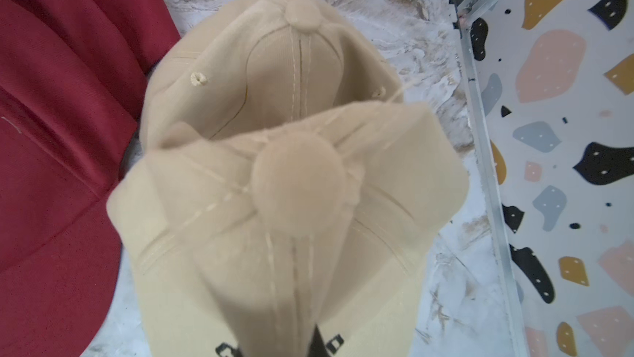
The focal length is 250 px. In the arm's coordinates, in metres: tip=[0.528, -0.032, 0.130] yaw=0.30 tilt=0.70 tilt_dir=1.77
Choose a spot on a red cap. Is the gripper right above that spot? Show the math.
Red cap: pixel (36, 126)
Spot straight below the gripper: (270, 260)
Gap right in the image: about -0.140 m
Gap up in the image: about 0.076 m
Image right, in the arm's axes = (cos(yaw), sin(yaw)) = (cos(0.30), sin(0.30)) = (0.955, 0.296)
Image up, in the arm's axes = (-sin(yaw), cos(yaw)) = (-0.296, 0.955)
Move = gap right * image right + gap up * image up = -0.140 * (0.955, 0.296) + 0.076 * (-0.296, 0.955) = (-0.156, 0.031) m
New position = tip + move = (0.528, -0.032) + (-0.156, 0.031) = (0.372, -0.001) m
Distance to move = sqrt((-0.156)^2 + 0.031^2) = 0.159 m
Lined up (within 0.02 m)? 0.159 >= 0.02, so no
